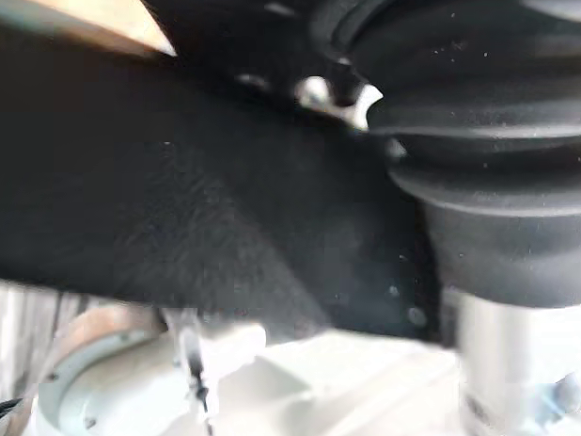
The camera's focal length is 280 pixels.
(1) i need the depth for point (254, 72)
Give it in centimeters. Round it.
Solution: 9 cm
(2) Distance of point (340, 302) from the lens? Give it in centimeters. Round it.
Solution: 11 cm
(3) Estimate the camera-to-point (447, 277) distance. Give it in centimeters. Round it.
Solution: 8 cm
